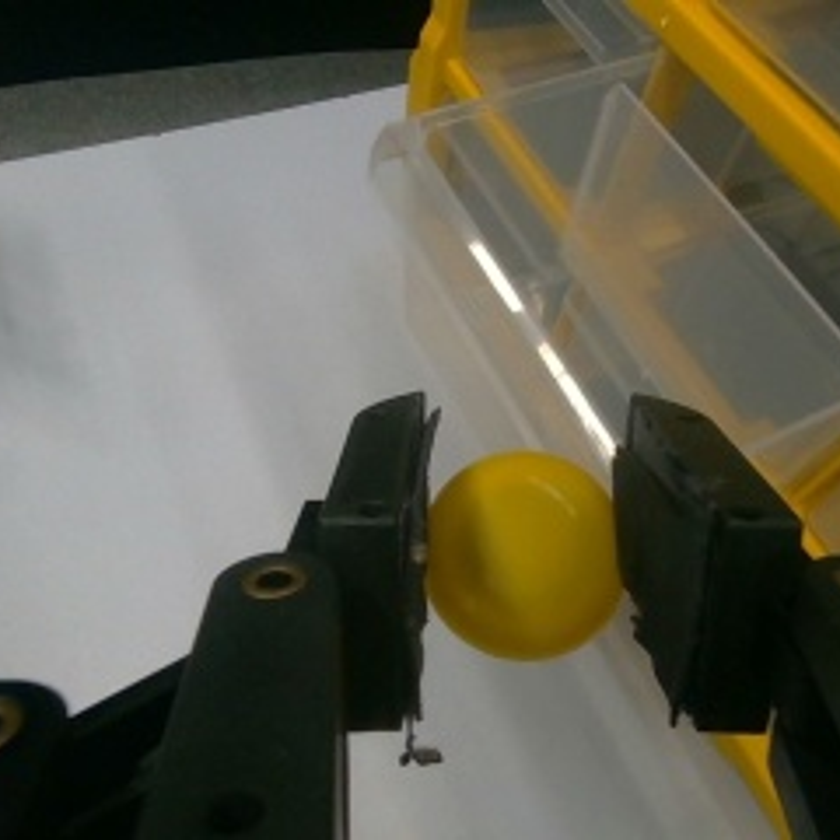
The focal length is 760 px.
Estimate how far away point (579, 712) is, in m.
0.316
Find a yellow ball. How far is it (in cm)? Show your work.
Location: (519, 565)
Opposite edges: (525, 453), (525, 659)
Apparent size = 659 - 453 = 206 px
Physical size: about 2.4 cm
Distance from the camera = focal length * physical size / apparent size = 760 * 2.4 / 206 = 8.9 cm
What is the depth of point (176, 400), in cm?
37.0
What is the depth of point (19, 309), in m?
0.386
